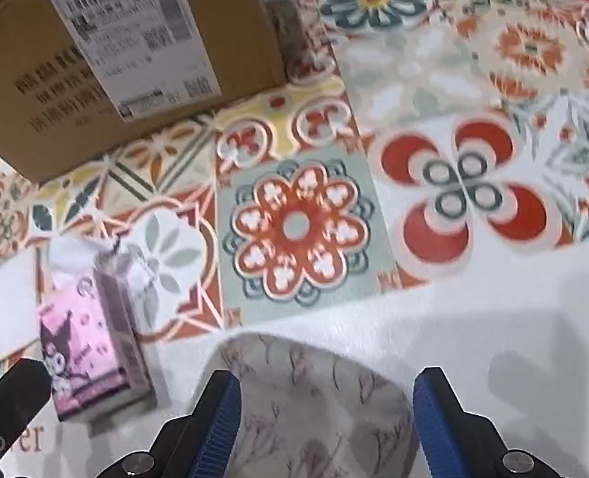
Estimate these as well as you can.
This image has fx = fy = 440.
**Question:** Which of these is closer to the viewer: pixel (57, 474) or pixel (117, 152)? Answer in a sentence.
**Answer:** Pixel (57, 474) is closer.

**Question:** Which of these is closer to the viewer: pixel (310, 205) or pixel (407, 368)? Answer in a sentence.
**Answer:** Pixel (407, 368) is closer.

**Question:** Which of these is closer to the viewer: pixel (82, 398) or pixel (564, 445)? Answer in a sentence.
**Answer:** Pixel (564, 445) is closer.

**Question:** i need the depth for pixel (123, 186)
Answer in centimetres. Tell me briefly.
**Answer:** Maybe 28.8 centimeters.

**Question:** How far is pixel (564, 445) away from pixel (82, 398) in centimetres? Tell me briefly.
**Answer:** Roughly 22.6 centimeters in a straight line.

